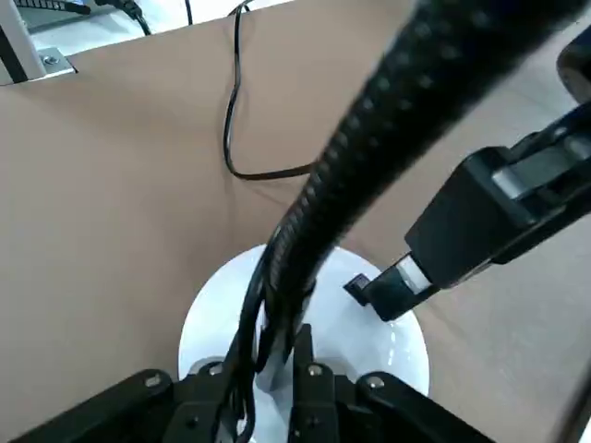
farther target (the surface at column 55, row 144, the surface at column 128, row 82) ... The surface at column 128, row 82.
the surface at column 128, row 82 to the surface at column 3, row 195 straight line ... 14.6 centimetres.
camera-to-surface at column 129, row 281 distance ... 21.7 centimetres.
